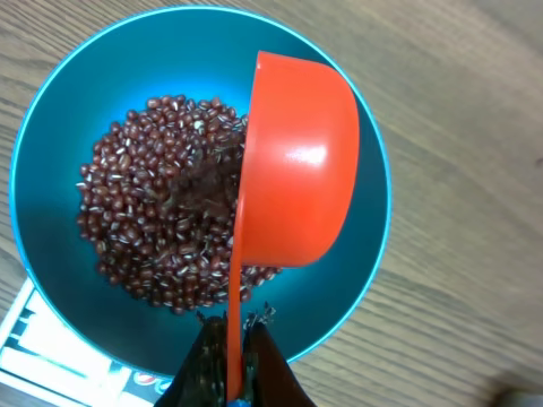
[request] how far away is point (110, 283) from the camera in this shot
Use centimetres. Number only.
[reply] 18.3
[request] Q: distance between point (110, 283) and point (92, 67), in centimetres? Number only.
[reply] 10.5
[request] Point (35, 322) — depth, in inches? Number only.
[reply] 8.0
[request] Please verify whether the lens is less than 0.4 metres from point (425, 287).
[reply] yes
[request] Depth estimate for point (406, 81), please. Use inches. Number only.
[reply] 12.5
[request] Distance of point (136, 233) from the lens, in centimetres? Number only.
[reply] 18.5
